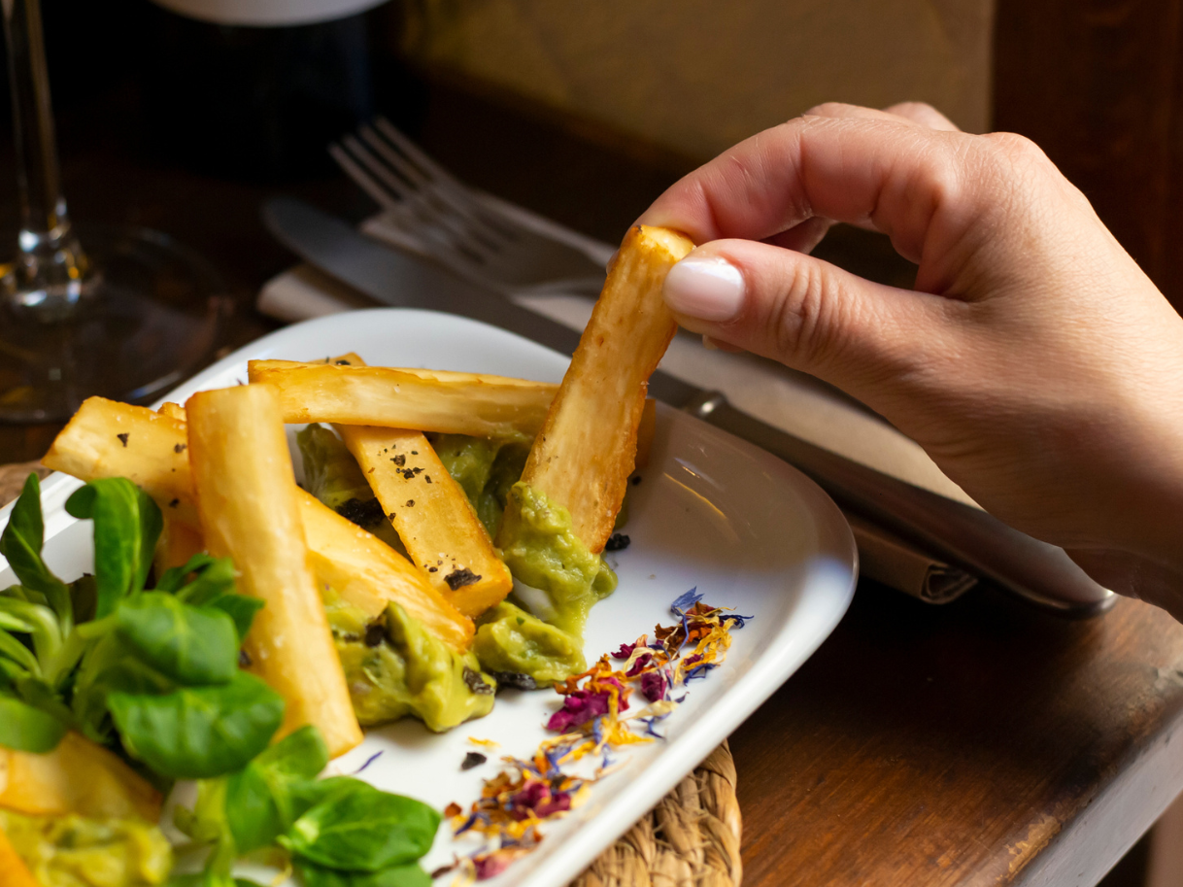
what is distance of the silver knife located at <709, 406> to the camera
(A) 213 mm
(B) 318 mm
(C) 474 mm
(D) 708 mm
C
